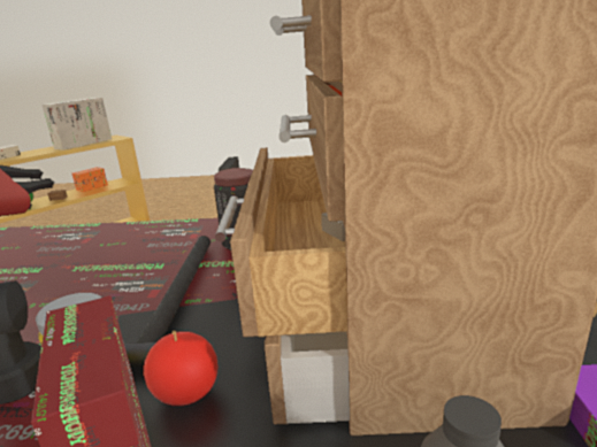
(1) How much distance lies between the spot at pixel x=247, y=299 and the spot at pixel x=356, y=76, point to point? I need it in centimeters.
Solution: 18.0 cm
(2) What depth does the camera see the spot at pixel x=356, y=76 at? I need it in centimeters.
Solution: 27.5 cm
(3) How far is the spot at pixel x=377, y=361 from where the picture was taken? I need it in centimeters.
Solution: 35.3 cm
